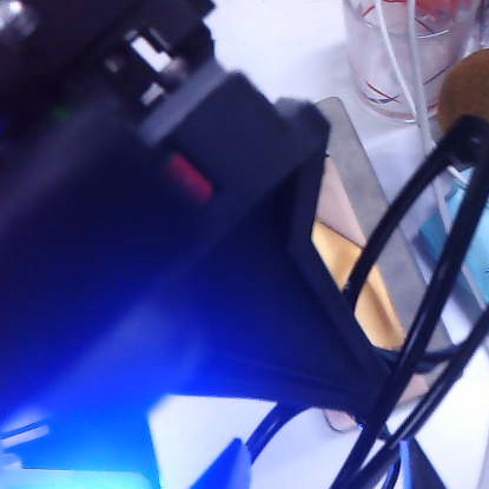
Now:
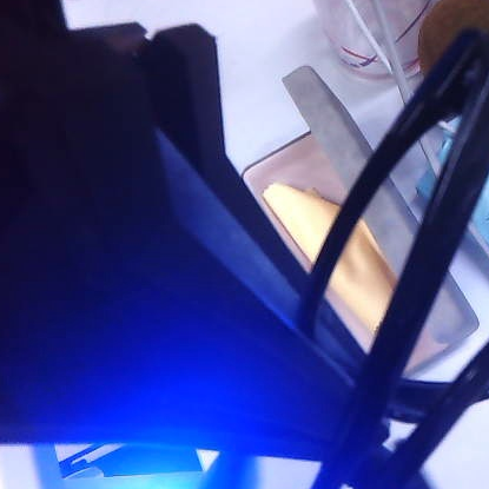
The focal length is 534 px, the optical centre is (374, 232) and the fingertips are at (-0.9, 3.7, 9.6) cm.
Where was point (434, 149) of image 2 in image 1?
[444, 193]
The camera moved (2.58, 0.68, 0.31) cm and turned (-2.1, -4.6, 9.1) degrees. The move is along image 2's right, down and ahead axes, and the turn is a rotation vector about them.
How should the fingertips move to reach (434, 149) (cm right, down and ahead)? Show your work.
Match in image 1: (444, 193)
Lens distortion: small
Corrected for the turn = (444, 193) rotated by (2.1, 4.6, -9.1) degrees = (480, 158)
Shift in x = 480 − 434 = 46 px
Pixels from centre = 480 − 374 = 106 px
Depth = (focal length × move right − pixels from centre × move ahead) / shift = (534 × 2.58 − 106 × 0.31) / 46 = (1377.72 − 32.86) / 46 = 1344.86 / 46 = 29.2 cm
Right of the camera = (x − centre x) × depth / focal length = (434 − 374) × 29.2 / 534 = 3.3 cm
Down from the camera = (y − centre y) × depth / focal length = (149 − 232) × 29.2 / 534 = -4.5 cm
Offset = (right, down, depth) − fingertips = (3.3, -4.5, 29.2) − (-0.9, 3.7, 9.6) = (4.2, -8.2, 19.6) cm
Between the fingers? no
